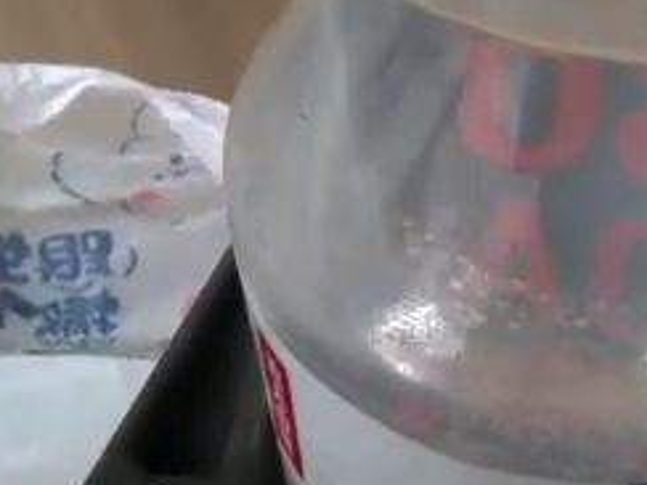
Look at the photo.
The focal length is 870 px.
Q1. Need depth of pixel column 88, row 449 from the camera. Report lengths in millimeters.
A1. ~257mm.

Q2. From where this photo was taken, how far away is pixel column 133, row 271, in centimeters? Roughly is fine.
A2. ~40cm.

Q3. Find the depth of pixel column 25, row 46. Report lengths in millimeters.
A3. ~496mm.

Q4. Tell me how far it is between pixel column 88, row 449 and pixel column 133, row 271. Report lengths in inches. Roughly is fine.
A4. ~6in.

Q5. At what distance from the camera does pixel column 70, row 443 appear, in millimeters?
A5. ~257mm.

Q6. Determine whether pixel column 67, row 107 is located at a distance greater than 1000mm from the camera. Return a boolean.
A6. False

